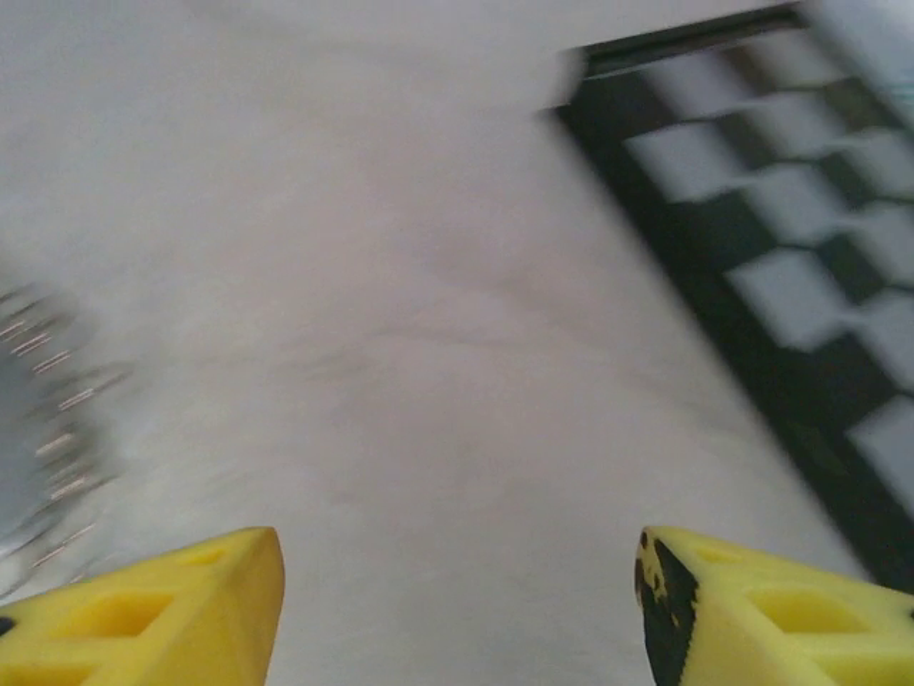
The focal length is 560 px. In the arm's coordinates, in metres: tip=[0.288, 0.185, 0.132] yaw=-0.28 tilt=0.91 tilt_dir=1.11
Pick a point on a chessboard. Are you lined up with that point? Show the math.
Chessboard: pixel (753, 157)
Where the gripper would land if it went straight down: (381, 582)
Gap right in the picture ~ 0.169 m
Gap up in the picture ~ 0.190 m
Picture right, in the arm's axes = (cos(yaw), sin(yaw)) = (cos(-0.28), sin(-0.28)) = (0.961, -0.276)
Picture up, in the arm's axes = (-sin(yaw), cos(yaw)) = (0.276, 0.961)
Move = gap right * picture right + gap up * picture up = 0.169 * (0.961, -0.276) + 0.190 * (0.276, 0.961) = (0.215, 0.136) m
New position = tip + move = (0.288, 0.185) + (0.215, 0.136) = (0.503, 0.321) m
Length of the move = sqrt(0.215**2 + 0.136**2) = 0.254 m
Lined up (within 0.02 m)? 0.254 >= 0.02, so no
